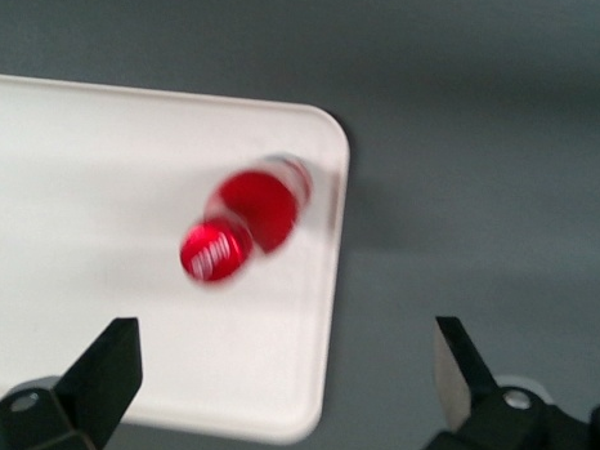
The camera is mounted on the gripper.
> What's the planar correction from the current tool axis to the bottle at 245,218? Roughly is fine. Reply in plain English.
The gripper is lined up with the bottle at 245,218 once it moves 25 mm to the left and 10 mm up.
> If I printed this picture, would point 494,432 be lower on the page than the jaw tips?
Yes.
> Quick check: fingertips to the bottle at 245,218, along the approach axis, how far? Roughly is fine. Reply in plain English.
For the fingertips to be even with the bottle at 245,218, the arm must advance 97 mm.
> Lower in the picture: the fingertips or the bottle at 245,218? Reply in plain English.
The fingertips are lower in the picture.
